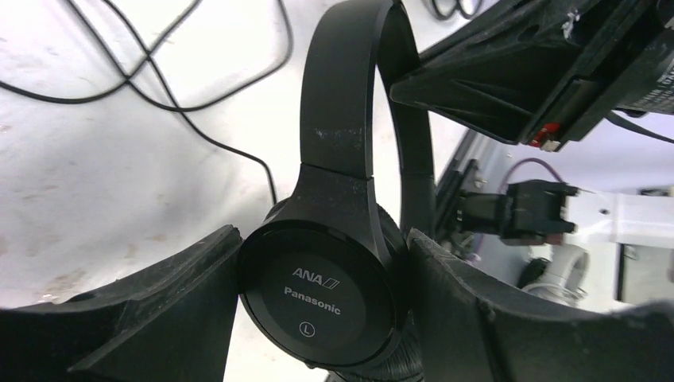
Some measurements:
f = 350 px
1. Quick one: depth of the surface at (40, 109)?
6.3 inches or so.
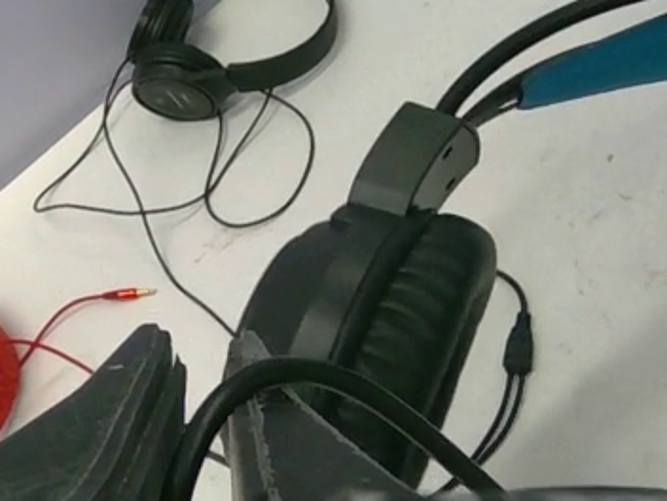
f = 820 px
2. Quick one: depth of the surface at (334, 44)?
25.0 inches or so.
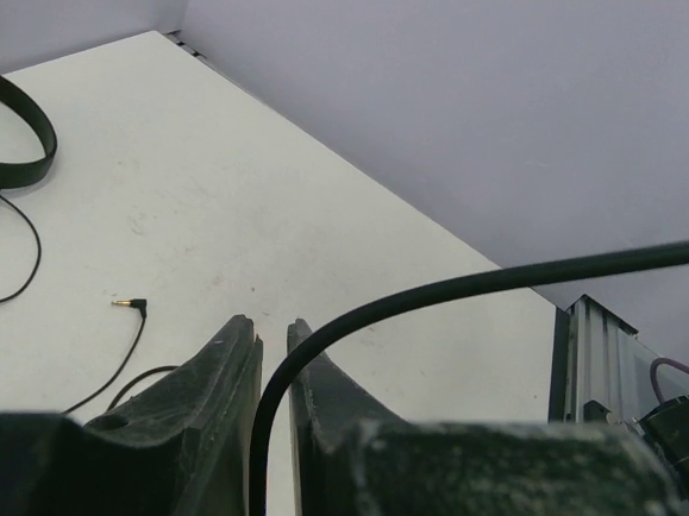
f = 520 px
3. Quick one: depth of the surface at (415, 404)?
19.8 inches or so.
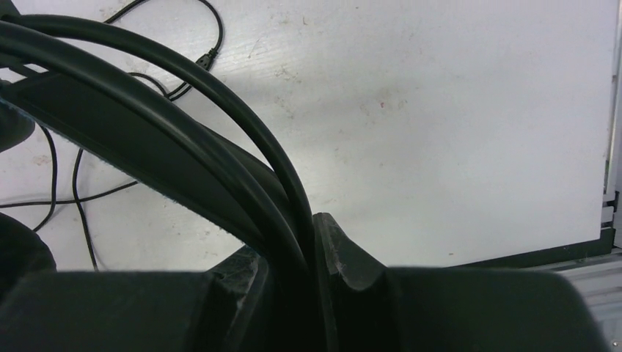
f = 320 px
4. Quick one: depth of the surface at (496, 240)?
15.7 inches or so.
